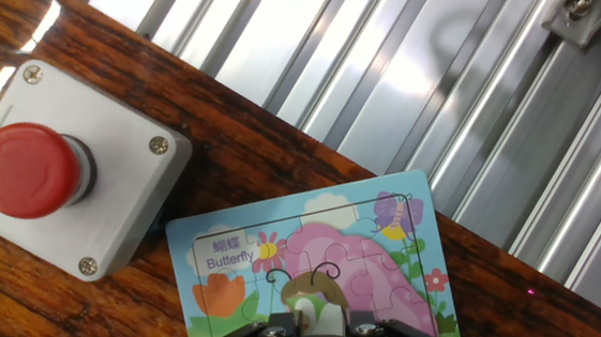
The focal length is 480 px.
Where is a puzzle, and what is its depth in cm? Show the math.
Location: (348, 262)
Edge pixels: (184, 309), (442, 256)
Span in pixels = √((442 − 184)² + (309 − 256)²) = 263 px
Actual span ≈ 14.7 cm
Depth = focal length × actual span / span in pixels = 480 × 14.7 / 263 = 26.8 cm
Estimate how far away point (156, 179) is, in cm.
20.3
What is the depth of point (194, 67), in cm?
27.0
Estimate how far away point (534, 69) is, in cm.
28.3
